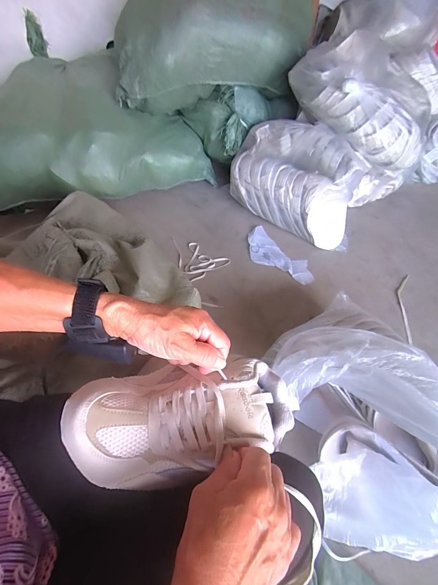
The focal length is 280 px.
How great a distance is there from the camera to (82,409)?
24.9 cm

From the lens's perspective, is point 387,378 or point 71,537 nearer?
point 71,537

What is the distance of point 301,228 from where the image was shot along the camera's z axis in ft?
3.29

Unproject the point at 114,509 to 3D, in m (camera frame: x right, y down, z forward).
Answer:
(-0.099, 0.206, 0.252)

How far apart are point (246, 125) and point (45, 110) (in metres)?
0.82

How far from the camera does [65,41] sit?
1588mm

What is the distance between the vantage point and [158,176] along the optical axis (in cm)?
117.6

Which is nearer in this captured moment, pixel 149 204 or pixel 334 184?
pixel 334 184

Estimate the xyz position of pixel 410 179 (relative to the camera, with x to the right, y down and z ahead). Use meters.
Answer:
(0.777, -0.451, 1.200)

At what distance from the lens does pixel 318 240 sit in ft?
3.26

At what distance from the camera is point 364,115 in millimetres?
819

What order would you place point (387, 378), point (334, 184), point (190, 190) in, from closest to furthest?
point (387, 378)
point (334, 184)
point (190, 190)

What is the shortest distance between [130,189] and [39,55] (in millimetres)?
1120

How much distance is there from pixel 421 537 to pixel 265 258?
0.79m

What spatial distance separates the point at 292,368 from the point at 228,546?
14.90 inches

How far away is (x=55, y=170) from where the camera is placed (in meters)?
1.06

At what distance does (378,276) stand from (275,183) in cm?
44.8

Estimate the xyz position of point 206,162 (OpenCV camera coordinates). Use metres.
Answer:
(-0.054, -0.537, 1.242)

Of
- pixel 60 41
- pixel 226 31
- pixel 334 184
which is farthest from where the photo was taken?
pixel 60 41

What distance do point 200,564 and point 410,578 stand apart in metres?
0.57

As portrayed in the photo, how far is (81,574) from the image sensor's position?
21.5 cm

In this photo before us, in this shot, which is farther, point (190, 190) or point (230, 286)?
point (190, 190)

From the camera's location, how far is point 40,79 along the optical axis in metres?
1.46
